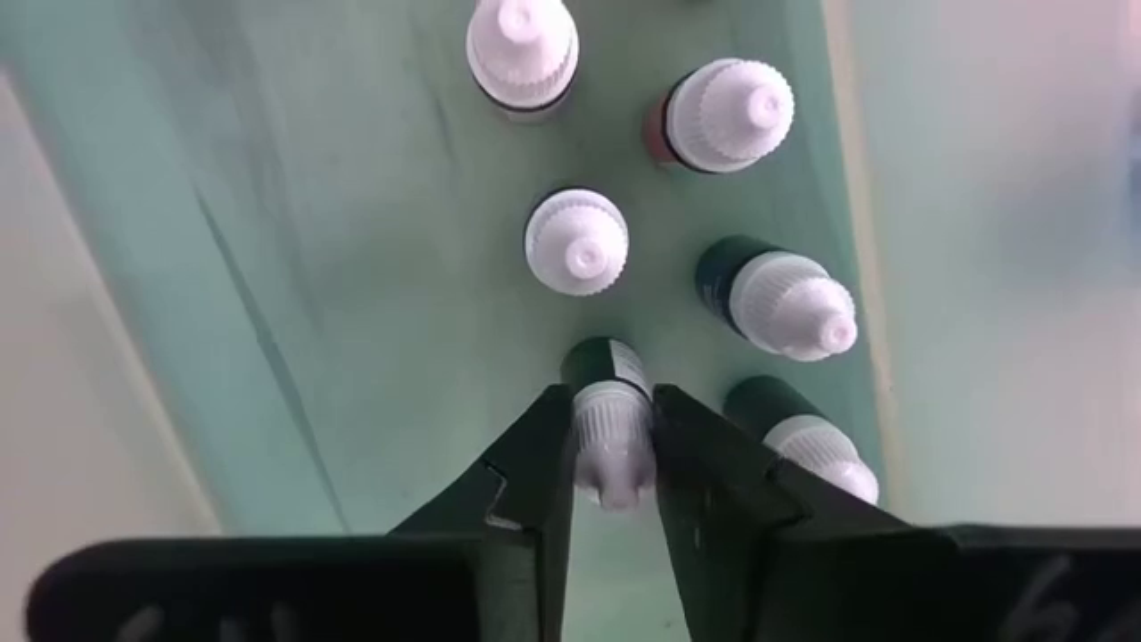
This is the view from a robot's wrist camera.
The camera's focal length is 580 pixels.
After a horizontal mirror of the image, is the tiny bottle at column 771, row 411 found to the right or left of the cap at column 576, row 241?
Left
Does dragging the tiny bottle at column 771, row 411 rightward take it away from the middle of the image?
Yes
